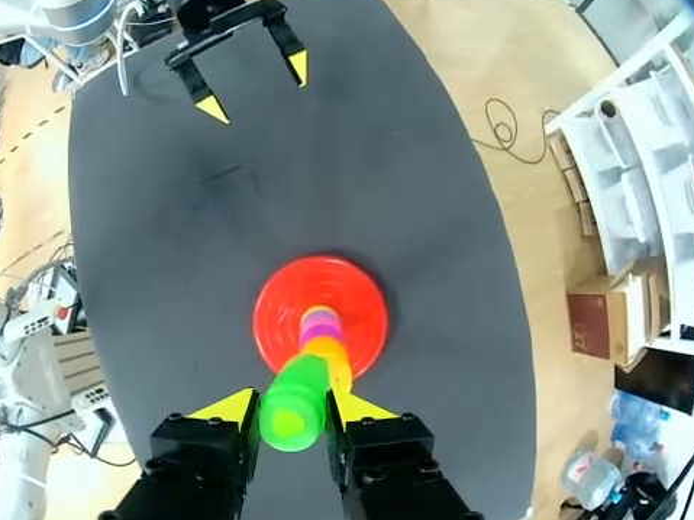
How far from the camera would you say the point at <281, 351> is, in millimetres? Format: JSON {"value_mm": 361}
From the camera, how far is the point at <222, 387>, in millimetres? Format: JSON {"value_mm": 374}
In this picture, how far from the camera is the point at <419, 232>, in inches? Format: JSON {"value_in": 16}
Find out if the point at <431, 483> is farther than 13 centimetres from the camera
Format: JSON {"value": false}
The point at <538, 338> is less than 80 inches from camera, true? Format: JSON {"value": true}
